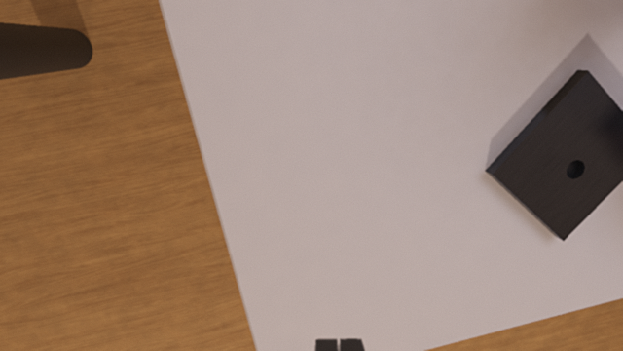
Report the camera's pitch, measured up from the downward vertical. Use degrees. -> 19
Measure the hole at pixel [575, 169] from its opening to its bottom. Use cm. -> 0.8
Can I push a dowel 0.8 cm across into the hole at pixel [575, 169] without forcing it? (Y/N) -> Y
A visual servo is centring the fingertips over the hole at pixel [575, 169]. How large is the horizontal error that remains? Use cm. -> 24.6
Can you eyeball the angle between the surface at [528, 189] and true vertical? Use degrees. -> 90
